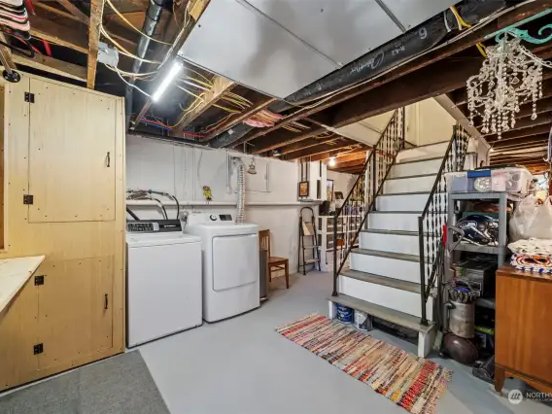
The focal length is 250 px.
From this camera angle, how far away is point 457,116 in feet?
10.0

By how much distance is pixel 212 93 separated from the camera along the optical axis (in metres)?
2.27

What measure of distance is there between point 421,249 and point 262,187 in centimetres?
294

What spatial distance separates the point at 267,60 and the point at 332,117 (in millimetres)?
1631

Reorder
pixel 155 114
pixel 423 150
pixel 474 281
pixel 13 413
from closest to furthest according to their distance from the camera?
1. pixel 13 413
2. pixel 474 281
3. pixel 155 114
4. pixel 423 150

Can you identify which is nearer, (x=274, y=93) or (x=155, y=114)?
(x=274, y=93)

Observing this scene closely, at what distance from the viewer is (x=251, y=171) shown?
4337mm

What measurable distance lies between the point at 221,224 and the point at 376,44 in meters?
2.56

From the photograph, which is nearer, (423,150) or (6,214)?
(6,214)

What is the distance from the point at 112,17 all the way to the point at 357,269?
11.5 feet

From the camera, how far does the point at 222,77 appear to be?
6.66 feet

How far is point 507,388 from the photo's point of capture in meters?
1.96

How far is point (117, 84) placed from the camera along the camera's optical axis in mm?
2655

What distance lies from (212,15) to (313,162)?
427 centimetres

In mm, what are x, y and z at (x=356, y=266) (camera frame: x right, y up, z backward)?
(1056, -792, -3344)

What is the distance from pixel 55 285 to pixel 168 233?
1.20 metres

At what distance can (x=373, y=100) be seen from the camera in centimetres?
270

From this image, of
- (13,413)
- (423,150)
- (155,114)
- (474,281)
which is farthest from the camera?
(423,150)

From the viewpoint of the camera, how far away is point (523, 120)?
3324 millimetres

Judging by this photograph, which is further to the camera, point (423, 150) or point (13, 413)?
point (423, 150)

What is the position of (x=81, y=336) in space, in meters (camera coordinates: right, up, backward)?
(-1.73, -1.15, -2.17)

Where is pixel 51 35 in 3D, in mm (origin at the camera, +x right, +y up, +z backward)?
(-1511, 1150, -1636)

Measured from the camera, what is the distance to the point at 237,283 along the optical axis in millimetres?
3207
